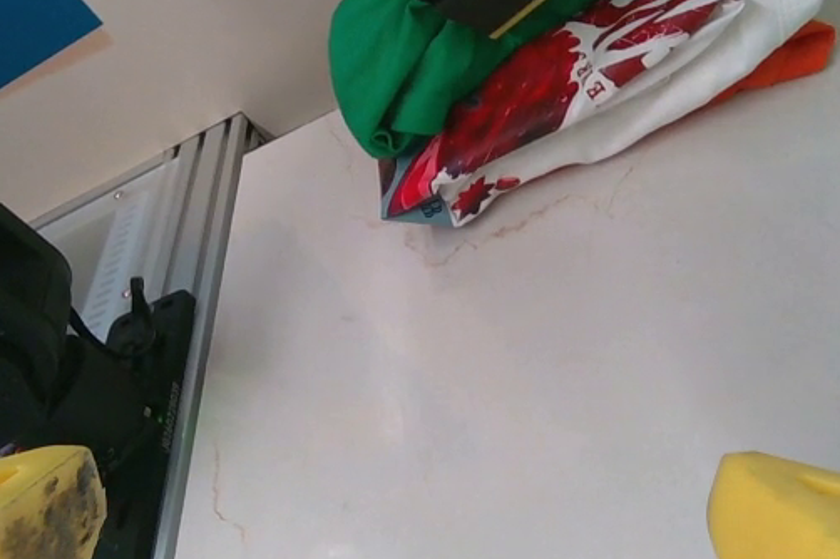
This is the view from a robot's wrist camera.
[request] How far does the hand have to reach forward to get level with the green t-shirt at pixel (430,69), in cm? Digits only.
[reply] 24.7
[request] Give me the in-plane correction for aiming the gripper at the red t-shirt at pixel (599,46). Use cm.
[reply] right: 9.3; up: 1.8
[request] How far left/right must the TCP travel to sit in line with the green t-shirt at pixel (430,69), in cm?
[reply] right: 1.3
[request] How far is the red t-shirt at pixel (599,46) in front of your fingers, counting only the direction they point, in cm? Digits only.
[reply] 25.1
